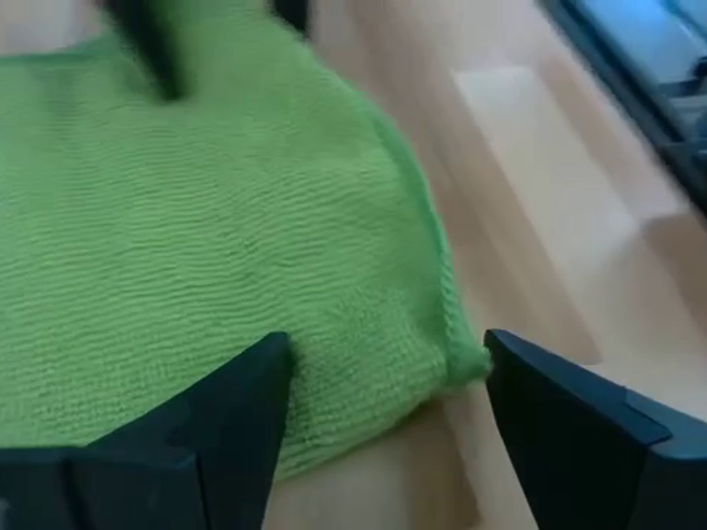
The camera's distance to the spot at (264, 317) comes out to 118 mm.
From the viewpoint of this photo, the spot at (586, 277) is 136 mm away.
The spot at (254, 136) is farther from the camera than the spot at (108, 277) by 26 mm.
